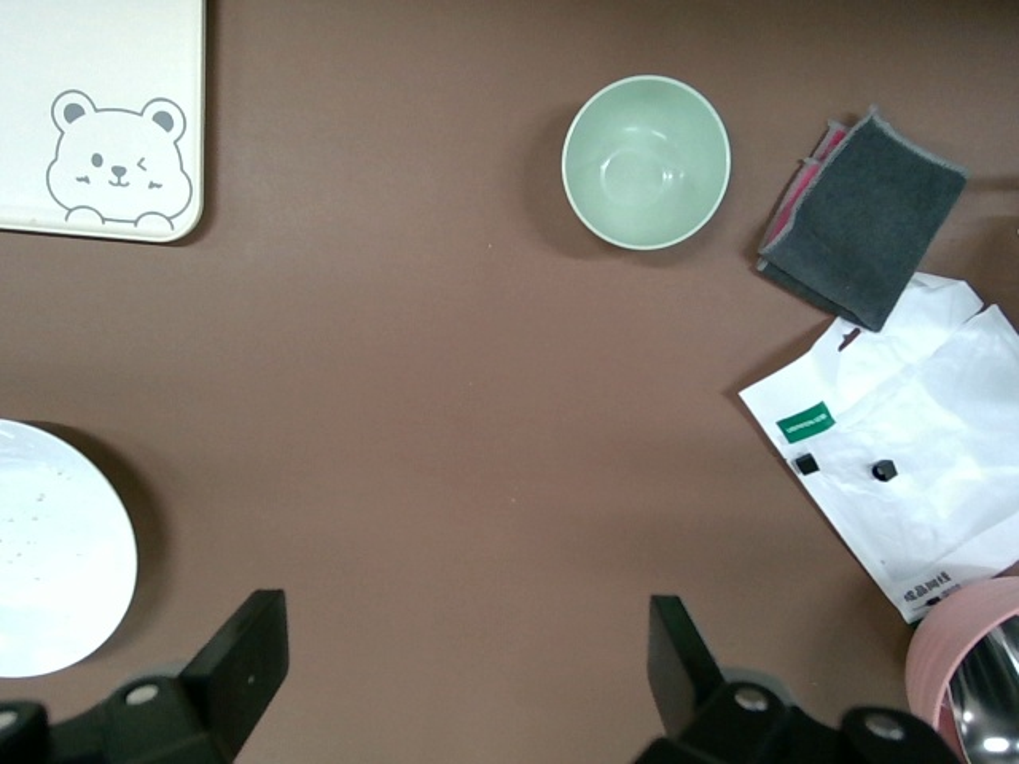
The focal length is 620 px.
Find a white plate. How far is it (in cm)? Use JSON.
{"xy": [69, 553], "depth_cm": 53.4}
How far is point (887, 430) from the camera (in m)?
0.517
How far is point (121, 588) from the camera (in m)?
0.515
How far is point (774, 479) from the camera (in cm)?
53.0
